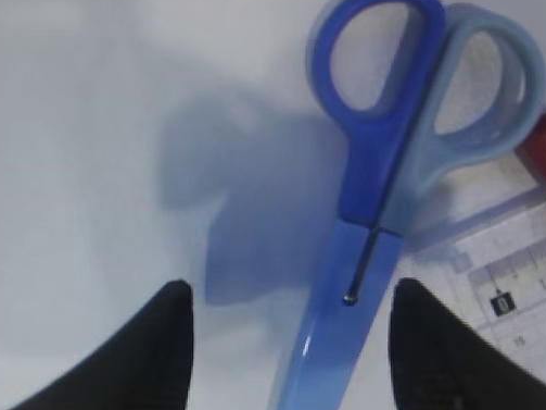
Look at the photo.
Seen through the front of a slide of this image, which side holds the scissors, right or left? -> right
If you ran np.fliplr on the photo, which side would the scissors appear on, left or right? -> left
